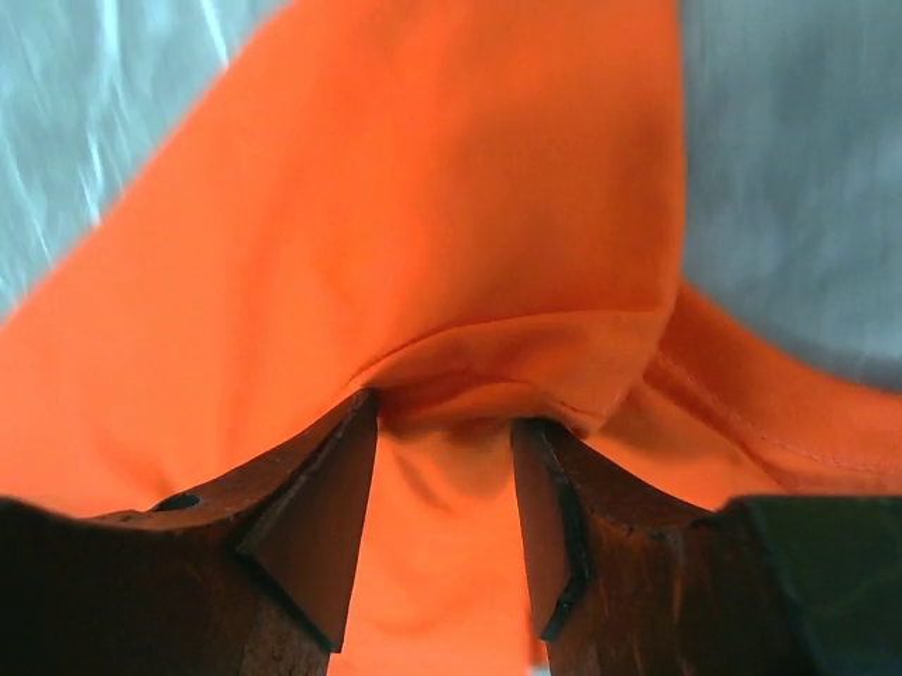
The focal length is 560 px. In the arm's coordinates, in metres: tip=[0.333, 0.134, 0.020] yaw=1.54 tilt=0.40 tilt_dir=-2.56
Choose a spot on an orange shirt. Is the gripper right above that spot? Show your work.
Orange shirt: pixel (417, 200)
Where the gripper would land: (442, 403)
Gap right in the picture ~ -0.008 m
Gap up in the picture ~ 0.052 m
Picture right, in the arm's axes = (cos(yaw), sin(yaw)) = (cos(1.54), sin(1.54)) = (0.031, 1.000)
Picture up, in the arm's axes = (-sin(yaw), cos(yaw)) = (-1.000, 0.031)
Move = gap right * picture right + gap up * picture up = -0.008 * (0.031, 1.000) + 0.052 * (-1.000, 0.031) = (-0.052, -0.006) m
Goal = tip + move = (0.333, 0.134) + (-0.052, -0.006) = (0.281, 0.128) m
Distance to move = sqrt((-0.052)**2 + (-0.006)**2) = 0.052 m
Lined up (within 0.02 m)? 0.052 >= 0.02, so no
